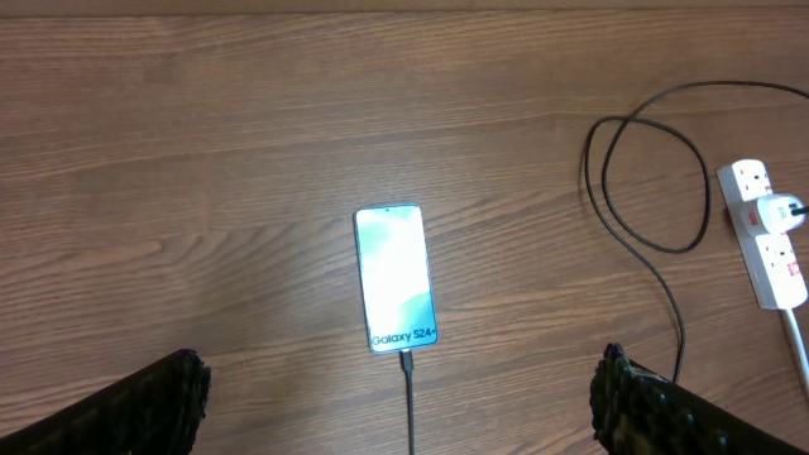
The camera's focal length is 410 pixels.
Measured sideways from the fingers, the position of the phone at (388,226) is 1.9 centimeters to the left.
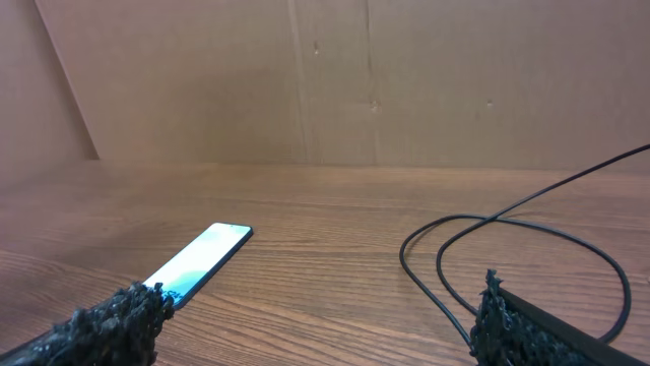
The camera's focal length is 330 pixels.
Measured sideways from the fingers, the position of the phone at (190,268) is 16.8 centimeters to the left.
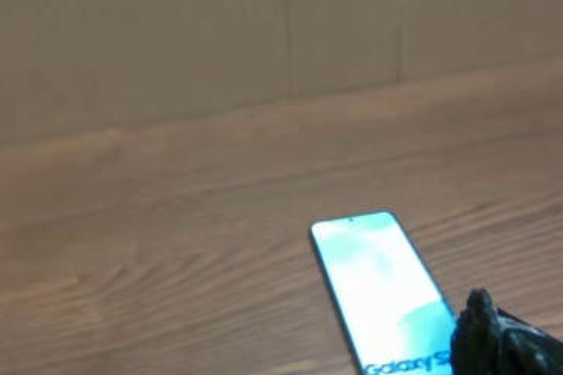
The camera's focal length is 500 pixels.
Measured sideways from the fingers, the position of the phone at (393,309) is 11.9 centimeters to the right.
